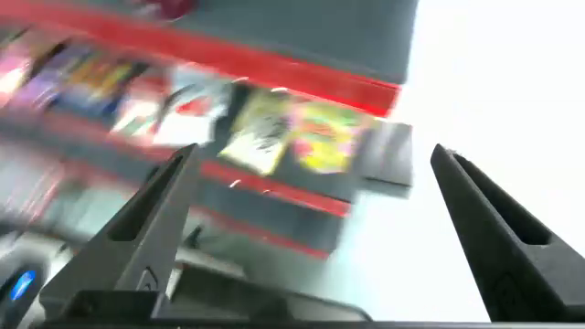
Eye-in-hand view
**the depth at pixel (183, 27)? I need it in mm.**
It's about 348mm away.

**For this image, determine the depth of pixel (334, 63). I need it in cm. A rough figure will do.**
Its depth is about 32cm.

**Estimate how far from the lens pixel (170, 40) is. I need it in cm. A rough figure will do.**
The camera is 35cm from pixel (170, 40).

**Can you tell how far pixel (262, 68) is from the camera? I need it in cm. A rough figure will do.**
Roughly 34cm.

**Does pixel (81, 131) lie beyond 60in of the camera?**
No

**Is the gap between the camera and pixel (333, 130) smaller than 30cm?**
No

